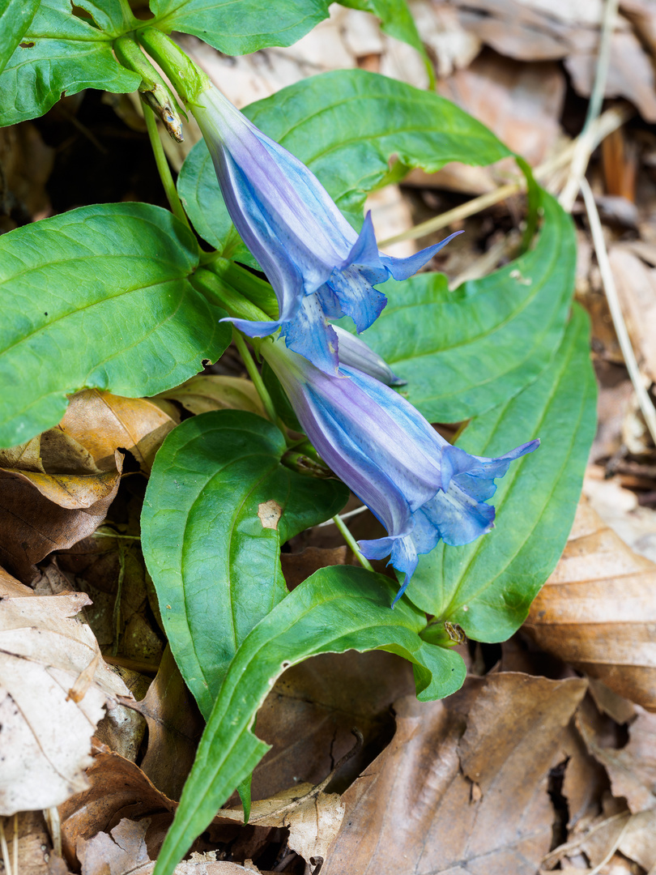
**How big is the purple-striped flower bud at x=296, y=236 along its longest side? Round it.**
close to 4 cm

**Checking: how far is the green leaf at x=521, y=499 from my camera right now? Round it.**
The camera is 17 cm from the green leaf at x=521, y=499.

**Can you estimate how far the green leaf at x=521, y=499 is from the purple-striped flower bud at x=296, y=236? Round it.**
Estimated: 6 cm.

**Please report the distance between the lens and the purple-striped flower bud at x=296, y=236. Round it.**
It's about 14 cm away.

